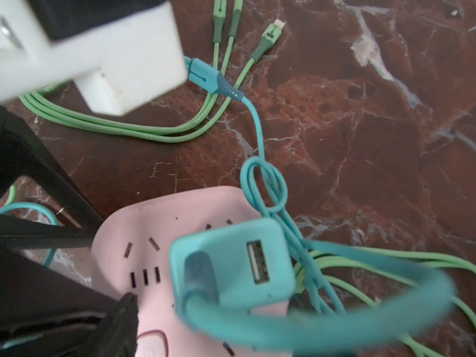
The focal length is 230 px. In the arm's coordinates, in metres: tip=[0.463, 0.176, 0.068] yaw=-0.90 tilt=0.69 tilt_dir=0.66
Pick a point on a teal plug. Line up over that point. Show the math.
Teal plug: pixel (231, 266)
Where the gripper would land: (206, 275)
Error right in the image: about 0.008 m
Error up in the image: about 0.017 m
Image right, in the arm's axes = (cos(yaw), sin(yaw)) = (cos(-0.90), sin(-0.90)) = (0.622, -0.783)
Image up, in the arm's axes = (-sin(yaw), cos(yaw)) = (0.783, 0.622)
Move = error right * image right + error up * image up = 0.008 * (0.622, -0.783) + 0.017 * (0.783, 0.622) = (0.018, 0.004) m
Goal = tip + move = (0.463, 0.176) + (0.018, 0.004) = (0.481, 0.180) m
Distance to move = sqrt(0.018^2 + 0.004^2) = 0.018 m
Lined up to begin with (within 0.02 m)? 0.018 < 0.02, so yes
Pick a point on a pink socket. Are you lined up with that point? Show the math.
Pink socket: pixel (159, 219)
Where the gripper would land: (206, 275)
Error right in the image: about -0.025 m
Error up in the image: about 0.033 m
Image right, in the arm's axes = (cos(yaw), sin(yaw)) = (cos(-0.90), sin(-0.90)) = (0.622, -0.783)
Image up, in the arm's axes = (-sin(yaw), cos(yaw)) = (0.783, 0.622)
Move = error right * image right + error up * image up = -0.025 * (0.622, -0.783) + 0.033 * (0.783, 0.622) = (0.010, 0.040) m
Goal = tip + move = (0.463, 0.176) + (0.010, 0.040) = (0.473, 0.216) m
Distance to move = sqrt(0.010^2 + 0.040^2) = 0.041 m
Lined up (within 0.02 m)? 0.041 >= 0.02, so no
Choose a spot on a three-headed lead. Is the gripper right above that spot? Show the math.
Three-headed lead: pixel (219, 9)
Where the gripper would land: (206, 275)
Error right in the image: about 0.010 m
Error up in the image: about 0.176 m
Image right, in the arm's axes = (cos(yaw), sin(yaw)) = (cos(-0.90), sin(-0.90)) = (0.622, -0.783)
Image up, in the arm's axes = (-sin(yaw), cos(yaw)) = (0.783, 0.622)
Move = error right * image right + error up * image up = 0.010 * (0.622, -0.783) + 0.176 * (0.783, 0.622) = (0.144, 0.102) m
Goal = tip + move = (0.463, 0.176) + (0.144, 0.102) = (0.607, 0.278) m
Distance to move = sqrt(0.144^2 + 0.102^2) = 0.176 m
Lined up (within 0.02 m)? 0.176 >= 0.02, so no
